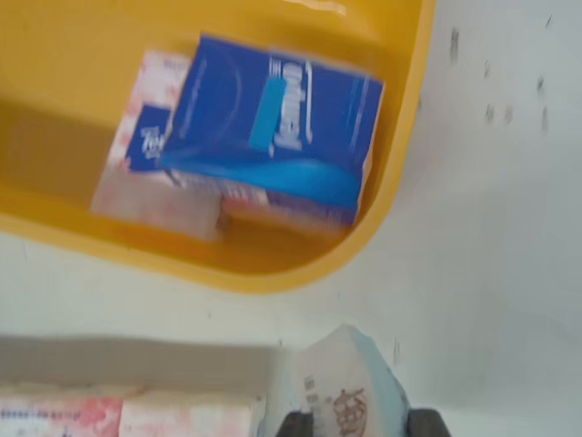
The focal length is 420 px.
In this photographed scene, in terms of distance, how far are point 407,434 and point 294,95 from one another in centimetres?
11.8

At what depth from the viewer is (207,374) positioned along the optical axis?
201 millimetres

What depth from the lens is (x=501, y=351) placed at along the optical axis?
0.659 feet

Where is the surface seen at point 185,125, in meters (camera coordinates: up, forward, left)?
(0.033, 0.160, 0.039)

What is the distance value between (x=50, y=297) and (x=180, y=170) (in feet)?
0.326

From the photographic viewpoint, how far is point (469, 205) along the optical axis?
214 mm

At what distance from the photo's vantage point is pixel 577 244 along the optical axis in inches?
8.22

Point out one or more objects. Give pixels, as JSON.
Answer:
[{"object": "pale pack", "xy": [345, 376]}]

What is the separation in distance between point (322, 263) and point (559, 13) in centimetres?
21.8

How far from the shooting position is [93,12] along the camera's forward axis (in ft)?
0.752

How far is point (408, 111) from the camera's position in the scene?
0.518 feet

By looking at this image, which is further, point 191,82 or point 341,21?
point 341,21

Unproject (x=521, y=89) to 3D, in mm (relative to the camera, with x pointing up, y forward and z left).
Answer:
(69, 225, -131)

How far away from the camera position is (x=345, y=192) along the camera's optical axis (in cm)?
15.5

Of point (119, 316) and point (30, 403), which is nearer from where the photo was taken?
point (30, 403)

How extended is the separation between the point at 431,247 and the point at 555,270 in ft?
0.208

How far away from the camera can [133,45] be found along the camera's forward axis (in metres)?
0.226
